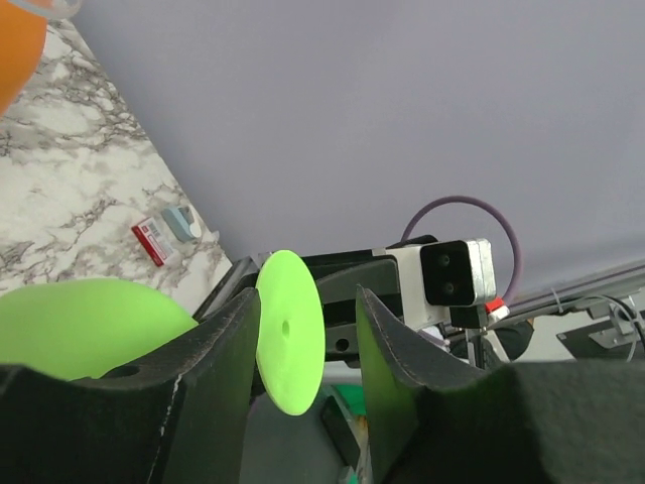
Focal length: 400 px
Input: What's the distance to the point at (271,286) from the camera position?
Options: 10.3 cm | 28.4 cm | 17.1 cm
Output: 17.1 cm
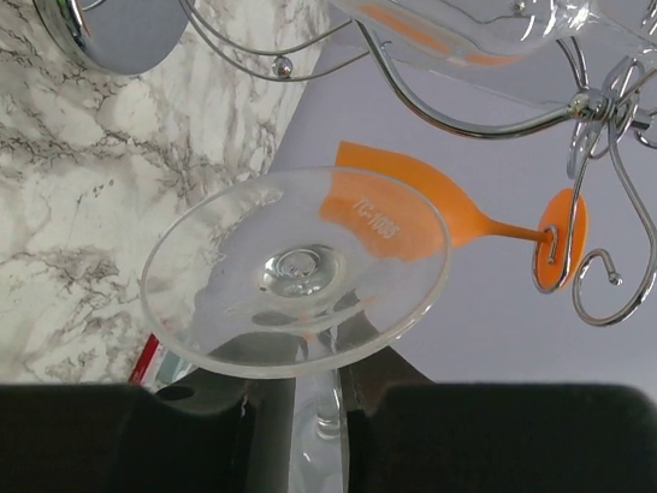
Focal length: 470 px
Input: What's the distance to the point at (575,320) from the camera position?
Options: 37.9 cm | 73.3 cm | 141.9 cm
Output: 73.3 cm
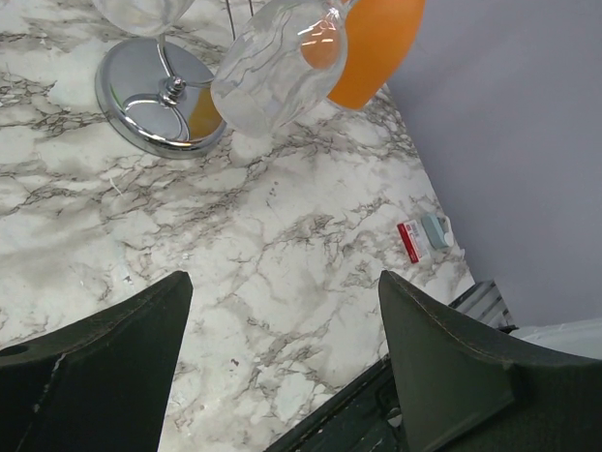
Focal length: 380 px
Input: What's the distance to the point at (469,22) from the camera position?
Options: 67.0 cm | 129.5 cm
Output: 67.0 cm
